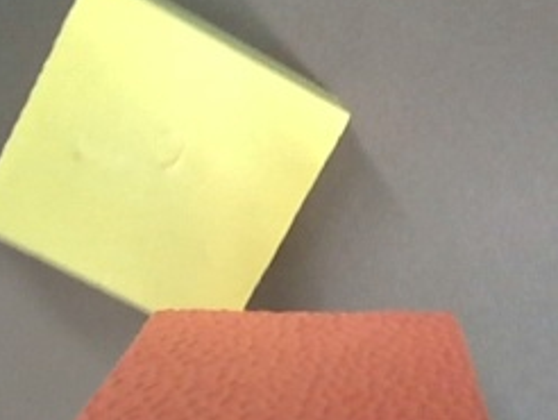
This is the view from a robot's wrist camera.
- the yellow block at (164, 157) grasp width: 6.2 centimetres
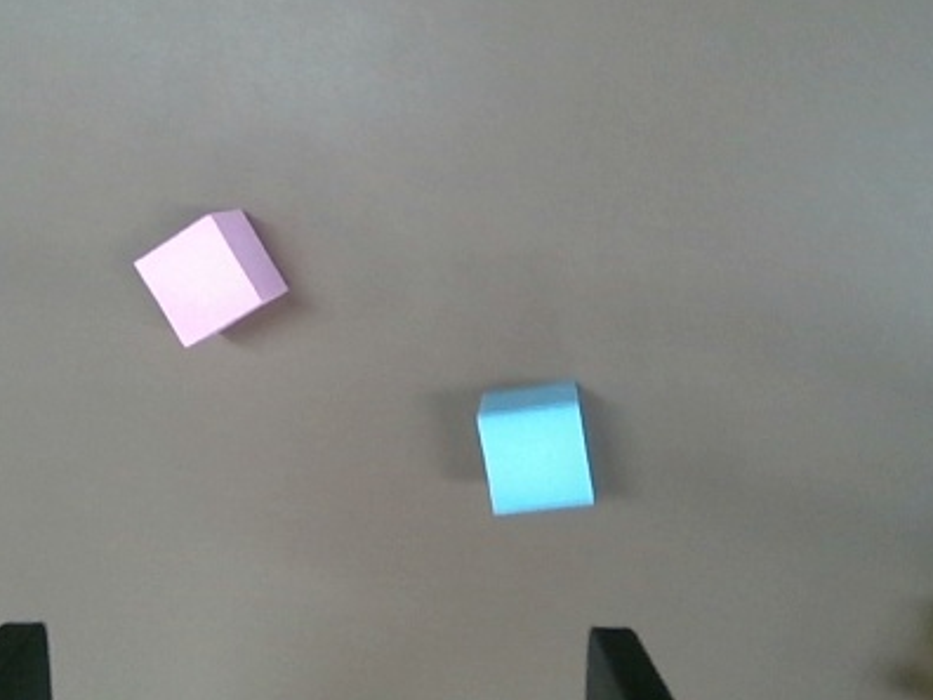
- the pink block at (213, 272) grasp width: 7.3 centimetres
